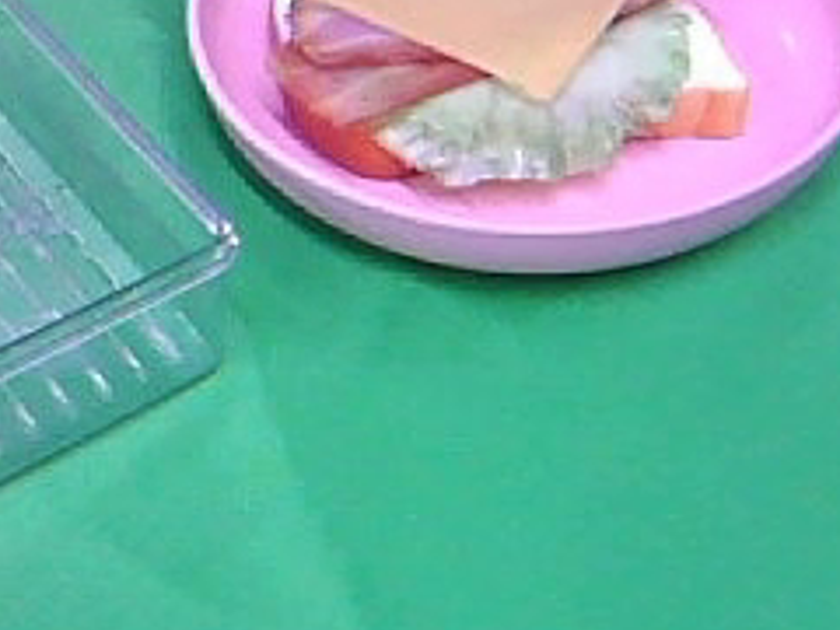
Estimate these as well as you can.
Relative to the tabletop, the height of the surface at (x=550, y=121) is 0.02 meters.
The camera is 0.36 meters above the tabletop.
